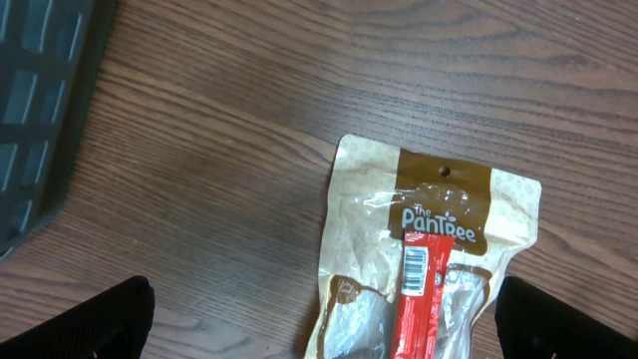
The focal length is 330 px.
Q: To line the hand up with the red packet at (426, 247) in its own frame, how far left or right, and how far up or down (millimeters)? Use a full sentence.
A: In gripper coordinates, pointing the fingers straight at the red packet at (426, 247) calls for a shift of 71 mm right and 62 mm down.
